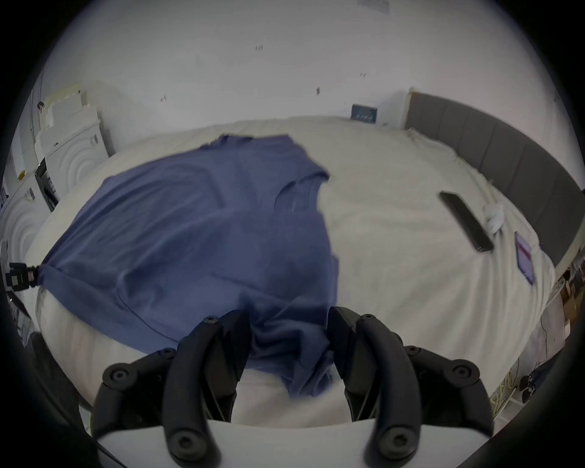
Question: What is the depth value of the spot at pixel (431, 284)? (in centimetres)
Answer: 15.0 centimetres

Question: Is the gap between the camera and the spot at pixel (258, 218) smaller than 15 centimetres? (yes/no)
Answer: no

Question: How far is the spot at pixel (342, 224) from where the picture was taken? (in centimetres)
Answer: 21.2 centimetres

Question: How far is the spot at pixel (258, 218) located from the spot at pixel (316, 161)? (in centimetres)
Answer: 18.7 centimetres

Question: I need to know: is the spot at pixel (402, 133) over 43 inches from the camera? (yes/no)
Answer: no

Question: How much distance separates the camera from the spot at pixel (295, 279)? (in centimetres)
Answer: 19.6 centimetres

